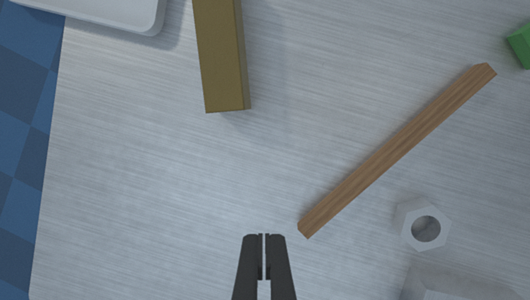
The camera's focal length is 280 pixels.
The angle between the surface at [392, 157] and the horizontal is 0 degrees.
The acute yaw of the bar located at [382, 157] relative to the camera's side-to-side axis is 45 degrees.
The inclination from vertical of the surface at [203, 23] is 90 degrees.
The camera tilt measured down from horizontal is 79 degrees.
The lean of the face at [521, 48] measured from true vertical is 0 degrees.
